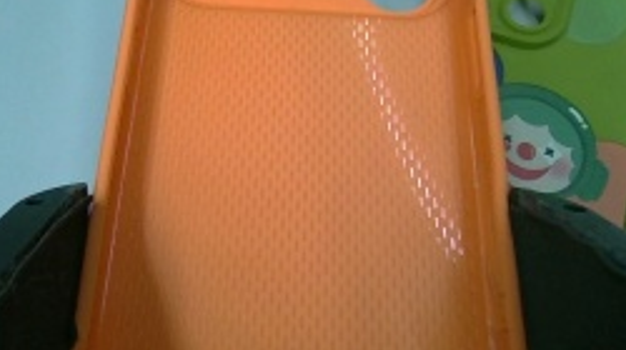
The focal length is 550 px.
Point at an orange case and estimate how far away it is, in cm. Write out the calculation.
Position in the image: (301, 346)
Edge pixels: (98, 175), (502, 175)
Size in the image = 502 - 98 = 404 px
True size: about 6.6 cm
Depth = focal length * true size / size in the image = 550 * 6.6 / 404 = 9.0 cm
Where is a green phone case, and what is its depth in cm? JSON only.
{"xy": [584, 21], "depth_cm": 18.3}
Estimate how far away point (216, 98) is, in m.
0.101
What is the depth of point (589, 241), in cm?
7.0
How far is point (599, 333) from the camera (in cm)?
6.7
